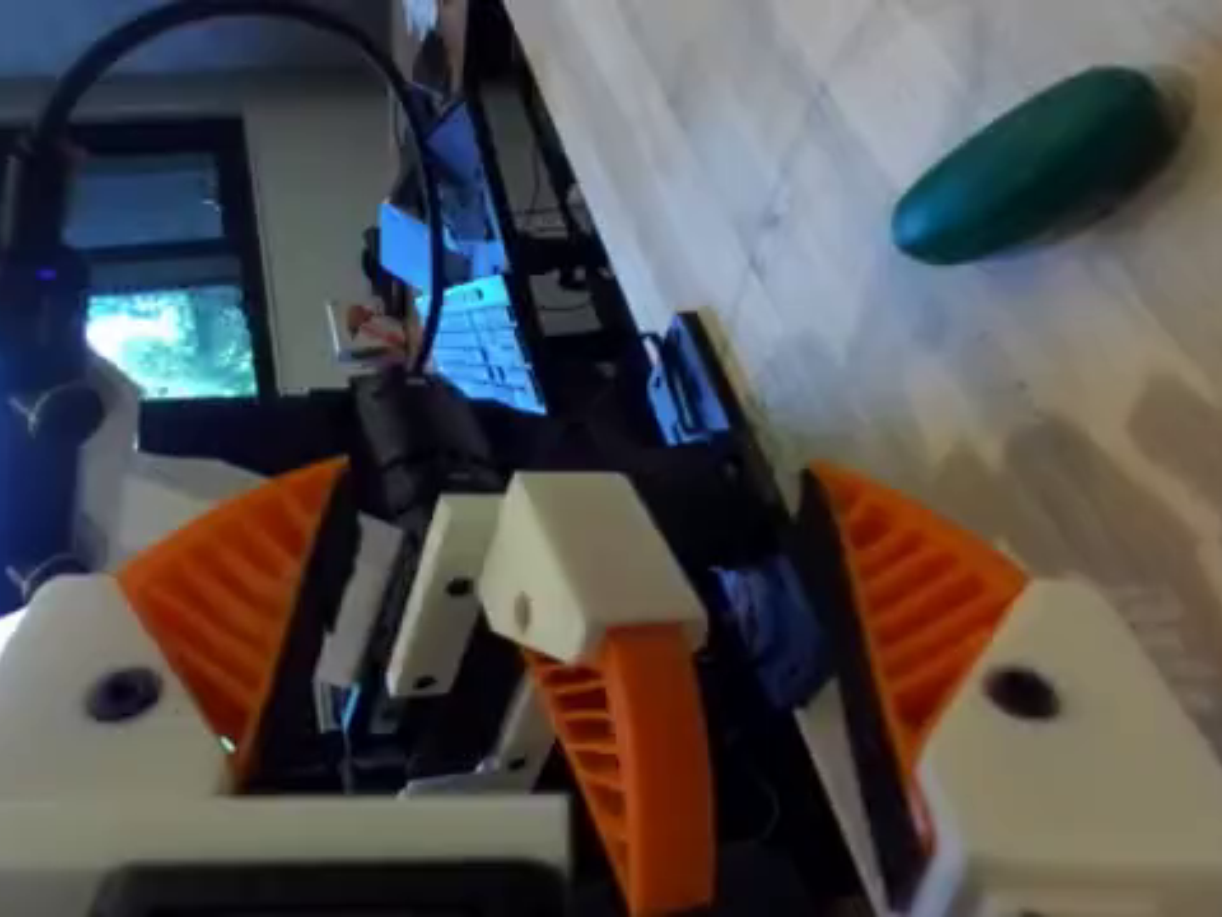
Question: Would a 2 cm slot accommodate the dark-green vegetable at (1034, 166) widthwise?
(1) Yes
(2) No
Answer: 2

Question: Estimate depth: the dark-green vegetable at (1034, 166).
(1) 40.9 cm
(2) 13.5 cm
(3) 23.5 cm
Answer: 3

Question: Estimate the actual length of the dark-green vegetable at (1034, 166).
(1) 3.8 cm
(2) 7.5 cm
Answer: 2

